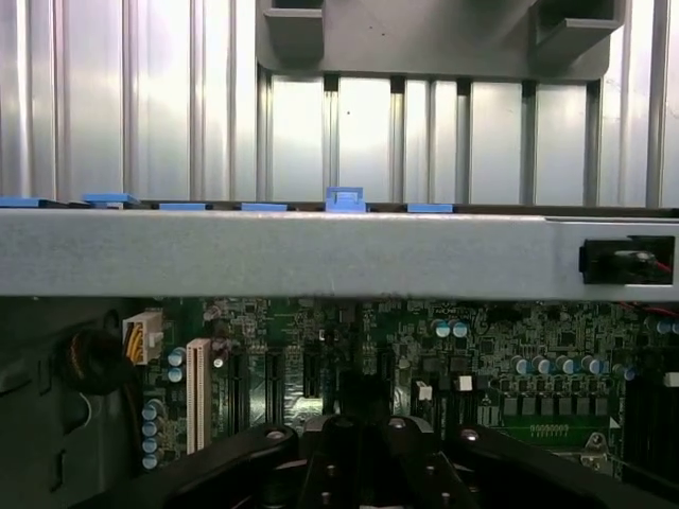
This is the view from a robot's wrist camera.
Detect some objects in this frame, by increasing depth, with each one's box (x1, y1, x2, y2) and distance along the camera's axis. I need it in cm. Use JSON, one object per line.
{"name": "blue plastic clip", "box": [326, 187, 367, 213], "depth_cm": 11.5}
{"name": "black cable bundle", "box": [57, 330, 143, 468], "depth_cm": 17.5}
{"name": "white power connector", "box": [122, 311, 163, 365], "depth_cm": 21.5}
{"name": "gray plastic bracket", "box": [257, 0, 628, 83], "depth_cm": 21.8}
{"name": "green circuit board", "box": [143, 298, 667, 463], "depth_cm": 23.4}

